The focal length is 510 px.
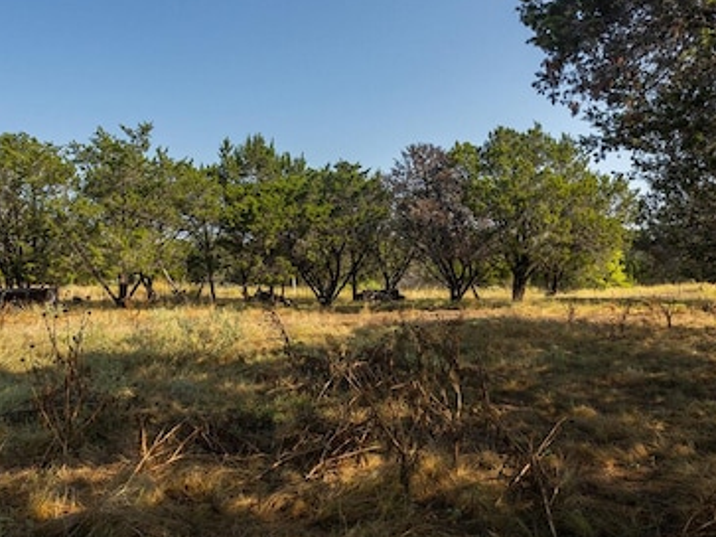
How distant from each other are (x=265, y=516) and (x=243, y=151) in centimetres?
2537

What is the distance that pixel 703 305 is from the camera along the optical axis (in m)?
19.7

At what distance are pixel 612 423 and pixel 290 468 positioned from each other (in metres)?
3.39

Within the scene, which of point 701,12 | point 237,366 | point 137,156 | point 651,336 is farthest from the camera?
point 137,156

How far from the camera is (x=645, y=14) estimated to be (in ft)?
17.9

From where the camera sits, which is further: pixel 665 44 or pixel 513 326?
pixel 513 326

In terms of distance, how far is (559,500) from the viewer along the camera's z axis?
354 cm

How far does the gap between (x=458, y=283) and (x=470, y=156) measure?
6711 mm

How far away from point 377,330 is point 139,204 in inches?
584

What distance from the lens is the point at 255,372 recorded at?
25.6 feet

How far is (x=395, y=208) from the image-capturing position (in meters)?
25.8

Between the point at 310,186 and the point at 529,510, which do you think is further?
the point at 310,186

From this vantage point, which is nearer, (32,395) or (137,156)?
(32,395)

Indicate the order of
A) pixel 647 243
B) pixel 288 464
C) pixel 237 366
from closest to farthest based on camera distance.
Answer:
pixel 288 464, pixel 237 366, pixel 647 243

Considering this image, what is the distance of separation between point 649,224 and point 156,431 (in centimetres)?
1332

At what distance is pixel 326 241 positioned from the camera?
25016mm

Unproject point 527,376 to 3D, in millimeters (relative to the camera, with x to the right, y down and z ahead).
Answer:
(2542, 1647, 7867)

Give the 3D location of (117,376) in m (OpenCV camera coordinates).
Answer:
(-3.49, 1.56, 7.12)

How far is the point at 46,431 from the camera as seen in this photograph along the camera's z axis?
475 centimetres

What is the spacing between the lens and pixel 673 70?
6.03 meters

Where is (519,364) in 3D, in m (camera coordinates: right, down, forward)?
(2.66, 1.61, 8.63)

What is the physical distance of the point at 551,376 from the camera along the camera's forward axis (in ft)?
26.0

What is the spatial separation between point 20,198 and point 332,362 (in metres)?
20.2
